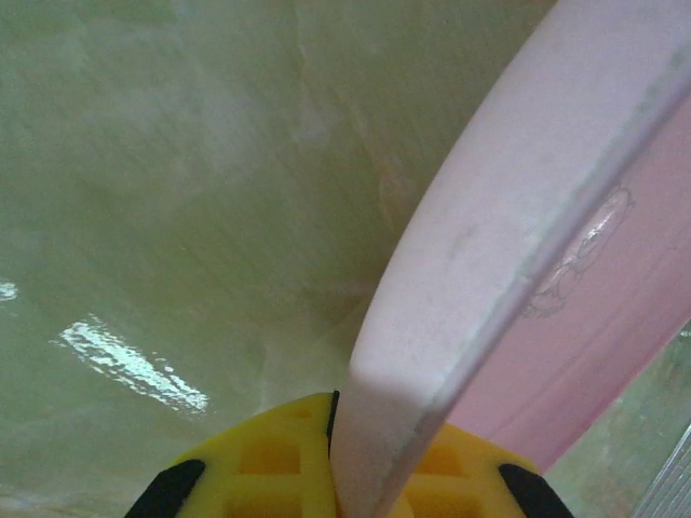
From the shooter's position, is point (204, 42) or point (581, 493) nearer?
point (204, 42)

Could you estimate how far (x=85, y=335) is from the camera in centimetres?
8.8

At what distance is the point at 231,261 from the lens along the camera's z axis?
96 mm

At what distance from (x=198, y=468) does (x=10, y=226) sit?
0.05 m

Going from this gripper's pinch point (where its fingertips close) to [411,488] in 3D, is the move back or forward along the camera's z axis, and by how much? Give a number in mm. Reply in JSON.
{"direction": "back", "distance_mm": 38}

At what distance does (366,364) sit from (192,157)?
0.05 metres

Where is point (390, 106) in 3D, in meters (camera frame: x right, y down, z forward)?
(0.010, -0.035, 0.097)

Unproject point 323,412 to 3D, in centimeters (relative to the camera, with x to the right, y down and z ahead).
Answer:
(-0.4, 2.9, 8.0)

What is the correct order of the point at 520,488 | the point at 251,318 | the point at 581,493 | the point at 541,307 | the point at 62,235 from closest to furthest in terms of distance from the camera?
the point at 520,488
the point at 62,235
the point at 251,318
the point at 541,307
the point at 581,493

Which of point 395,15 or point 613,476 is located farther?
point 613,476

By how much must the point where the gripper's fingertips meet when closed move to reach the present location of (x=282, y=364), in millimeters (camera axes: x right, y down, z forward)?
(-18, -1, 21)

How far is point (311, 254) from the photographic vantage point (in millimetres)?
104

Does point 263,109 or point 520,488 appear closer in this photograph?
point 520,488

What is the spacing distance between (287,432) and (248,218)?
0.148 feet

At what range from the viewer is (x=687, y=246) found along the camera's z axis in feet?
0.50

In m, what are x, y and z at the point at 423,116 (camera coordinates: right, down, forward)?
(0.019, -0.034, 0.101)

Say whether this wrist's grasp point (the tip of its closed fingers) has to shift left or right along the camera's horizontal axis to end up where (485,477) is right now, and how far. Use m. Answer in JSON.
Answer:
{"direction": "right", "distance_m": 0.018}

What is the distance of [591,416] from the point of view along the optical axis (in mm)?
174

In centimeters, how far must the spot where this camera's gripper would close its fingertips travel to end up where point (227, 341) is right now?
3.3

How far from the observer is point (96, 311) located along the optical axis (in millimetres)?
87

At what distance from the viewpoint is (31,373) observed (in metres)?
0.09

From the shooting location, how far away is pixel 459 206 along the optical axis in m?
0.05

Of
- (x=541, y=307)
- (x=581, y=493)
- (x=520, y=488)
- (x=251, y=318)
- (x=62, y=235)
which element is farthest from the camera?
(x=581, y=493)

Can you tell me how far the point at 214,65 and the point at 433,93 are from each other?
5.0cm

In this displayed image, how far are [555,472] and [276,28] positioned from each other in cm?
27.4

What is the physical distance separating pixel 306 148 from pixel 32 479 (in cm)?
9.9

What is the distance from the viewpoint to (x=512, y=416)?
0.15 metres
